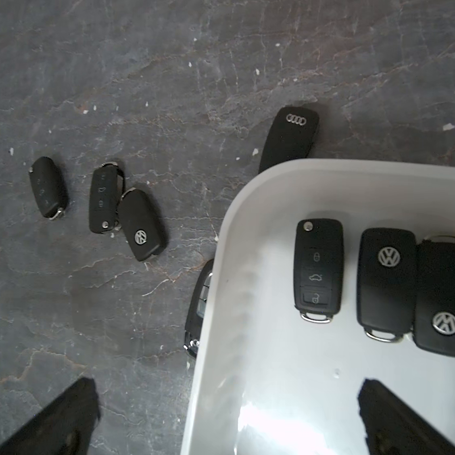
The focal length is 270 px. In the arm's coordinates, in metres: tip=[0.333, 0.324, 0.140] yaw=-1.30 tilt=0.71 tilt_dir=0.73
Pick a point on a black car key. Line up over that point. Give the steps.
Black car key: pixel (320, 232)
Going straight down, the gripper lands at: (289, 333)
Offset right in the picture ≈ 0.025 m
Offset up in the picture ≈ 0.069 m
Picture right, in the arm's axes = (cos(yaw), sin(yaw)) = (cos(-1.30), sin(-1.30)) = (0.267, -0.964)
Picture up, in the arm's axes = (-sin(yaw), cos(yaw)) = (0.964, 0.267)
Move = offset right * picture right + offset up * picture up = 0.025 * (0.267, -0.964) + 0.069 * (0.964, 0.267) = (0.073, -0.006) m
New position = tip + move = (0.333, 0.324) + (0.073, -0.006) = (0.406, 0.318) m
Distance to move = sqrt(0.073^2 + (-0.006)^2) = 0.073 m
Lined up before the move (within 0.02 m)? 0.073 >= 0.02, so no
